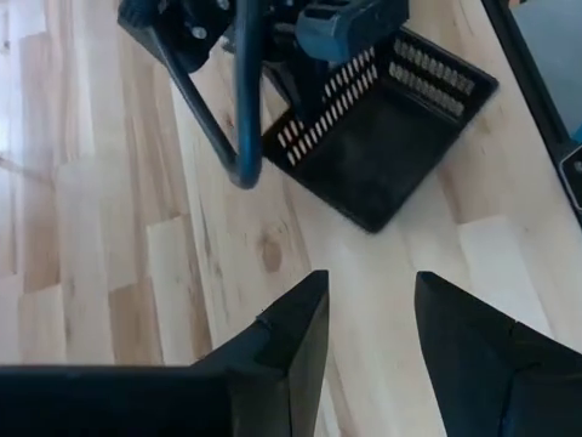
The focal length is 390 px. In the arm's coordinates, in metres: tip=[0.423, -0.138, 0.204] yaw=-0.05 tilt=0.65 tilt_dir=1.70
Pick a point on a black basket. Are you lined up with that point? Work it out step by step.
Black basket: at (406, 95)
Going straight down, the gripper lands at: (394, 321)
Error right in the picture ≈ 0.019 m
Error up in the picture ≈ 0.199 m
Picture right, in the arm's axes = (cos(yaw), sin(yaw)) = (cos(-0.05), sin(-0.05)) = (0.999, -0.050)
Picture up, in the arm's axes = (-sin(yaw), cos(yaw)) = (0.050, 0.999)
Move = error right * picture right + error up * picture up = 0.019 * (0.999, -0.050) + 0.199 * (0.050, 0.999) = (0.029, 0.198) m
Goal = tip + move = (0.423, -0.138) + (0.029, 0.198) = (0.452, 0.060) m
Length of the move = sqrt(0.029^2 + 0.198^2) = 0.200 m
Lined up (within 0.02 m)? 0.200 >= 0.02, so no
